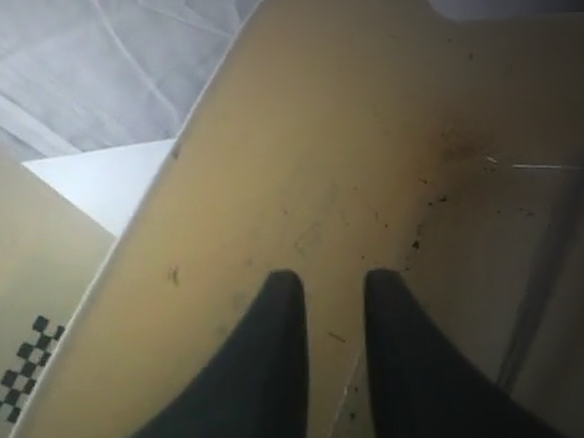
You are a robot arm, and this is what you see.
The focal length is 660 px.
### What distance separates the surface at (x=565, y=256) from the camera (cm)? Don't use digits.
thirty centimetres

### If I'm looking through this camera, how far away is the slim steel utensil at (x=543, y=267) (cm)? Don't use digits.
thirty centimetres

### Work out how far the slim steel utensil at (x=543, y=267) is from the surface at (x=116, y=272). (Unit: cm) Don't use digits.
nineteen centimetres

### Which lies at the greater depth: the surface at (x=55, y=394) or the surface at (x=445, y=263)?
the surface at (x=445, y=263)

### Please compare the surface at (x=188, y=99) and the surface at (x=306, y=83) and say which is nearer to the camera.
the surface at (x=306, y=83)

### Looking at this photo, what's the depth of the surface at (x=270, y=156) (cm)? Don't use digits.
twenty-six centimetres

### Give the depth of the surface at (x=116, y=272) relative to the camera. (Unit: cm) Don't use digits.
twenty centimetres

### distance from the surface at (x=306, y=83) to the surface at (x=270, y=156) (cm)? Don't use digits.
four centimetres

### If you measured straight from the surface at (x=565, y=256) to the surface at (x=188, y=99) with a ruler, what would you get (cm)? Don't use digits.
thirty-six centimetres

